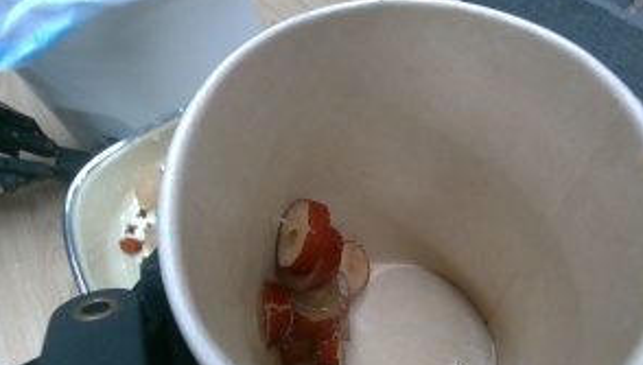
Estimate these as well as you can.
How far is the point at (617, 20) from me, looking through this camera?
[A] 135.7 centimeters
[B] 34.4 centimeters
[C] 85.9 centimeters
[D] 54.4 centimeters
A
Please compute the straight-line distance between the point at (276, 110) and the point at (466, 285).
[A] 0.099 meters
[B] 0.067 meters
A
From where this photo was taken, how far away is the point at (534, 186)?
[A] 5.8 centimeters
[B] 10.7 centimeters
B
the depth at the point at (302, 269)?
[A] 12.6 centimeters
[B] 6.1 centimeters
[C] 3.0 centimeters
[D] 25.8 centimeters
A
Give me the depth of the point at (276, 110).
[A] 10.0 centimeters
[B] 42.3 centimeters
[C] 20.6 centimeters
A
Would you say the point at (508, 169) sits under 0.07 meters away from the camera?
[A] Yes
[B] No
B
